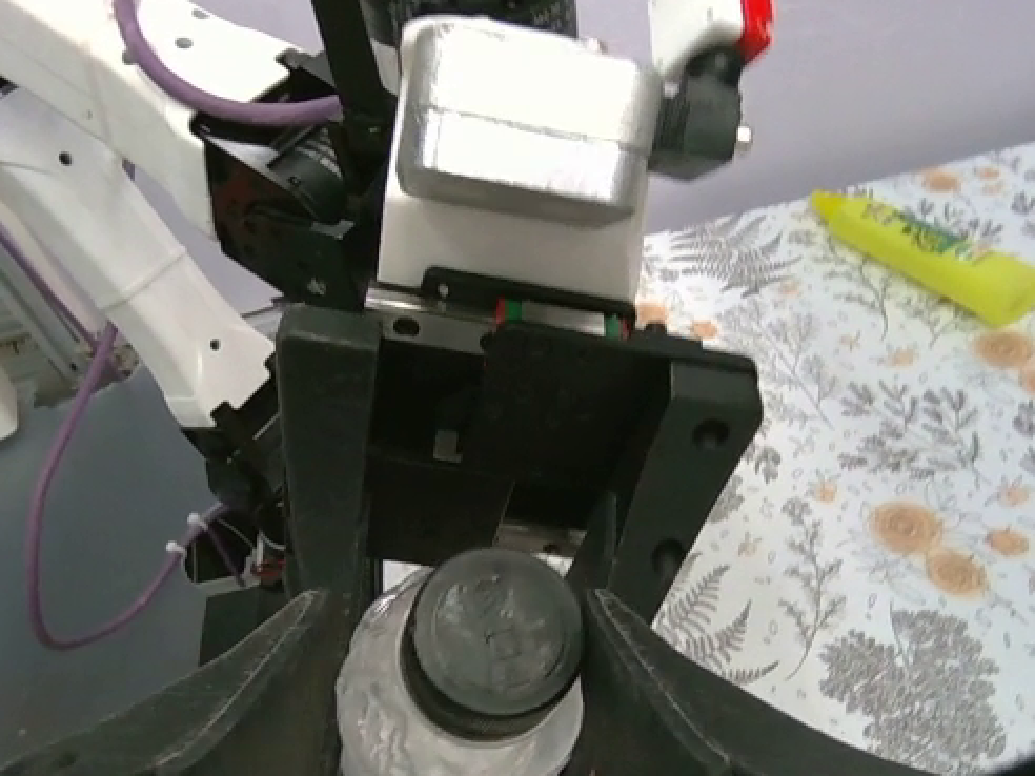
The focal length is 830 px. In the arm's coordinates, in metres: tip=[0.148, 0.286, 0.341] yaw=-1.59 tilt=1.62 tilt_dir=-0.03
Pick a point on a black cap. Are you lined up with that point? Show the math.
Black cap: at (493, 644)
Where the gripper would land if lowered vertically: below the picture
Offset right in the picture ≈ 0.008 m
Offset up in the picture ≈ -0.015 m, ignoring height (the point only appears above the landing spot because of the viewpoint)
Picture right, in the arm's axes = (cos(yaw), sin(yaw)) = (cos(-1.59), sin(-1.59)) = (-0.019, -1.000)
Picture up, in the arm's axes = (-sin(yaw), cos(yaw)) = (1.000, -0.019)
Move = offset right × picture right + offset up × picture up = 0.008 × (-0.019, -1.000) + (-0.015) × (1.000, -0.019) = (-0.015, -0.008) m
Target = tip + move = (0.148, 0.286) + (-0.015, -0.008) = (0.133, 0.278) m
Distance to move = √((-0.015)² + (-0.008)²) = 0.017 m
Lined up (within 0.02 m)? 0.017 < 0.02, so yes
